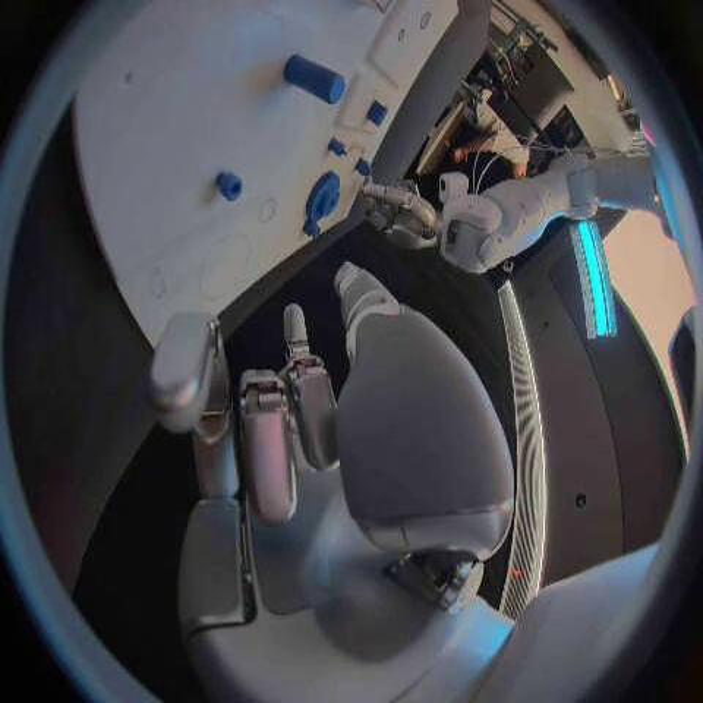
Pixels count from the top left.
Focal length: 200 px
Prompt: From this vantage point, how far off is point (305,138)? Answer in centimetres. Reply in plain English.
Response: From the lens, point (305,138) is about 14.2 centimetres away.

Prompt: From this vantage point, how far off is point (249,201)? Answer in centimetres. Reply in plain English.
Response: From the lens, point (249,201) is about 14.1 centimetres away.

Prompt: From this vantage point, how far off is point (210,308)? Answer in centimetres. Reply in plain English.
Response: From the lens, point (210,308) is about 17.8 centimetres away.

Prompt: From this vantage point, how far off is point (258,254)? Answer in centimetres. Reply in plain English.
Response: From the lens, point (258,254) is about 20.5 centimetres away.

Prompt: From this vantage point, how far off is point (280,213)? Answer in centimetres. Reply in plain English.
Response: From the lens, point (280,213) is about 19.3 centimetres away.

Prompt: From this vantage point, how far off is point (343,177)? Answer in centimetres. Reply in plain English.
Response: From the lens, point (343,177) is about 26.0 centimetres away.

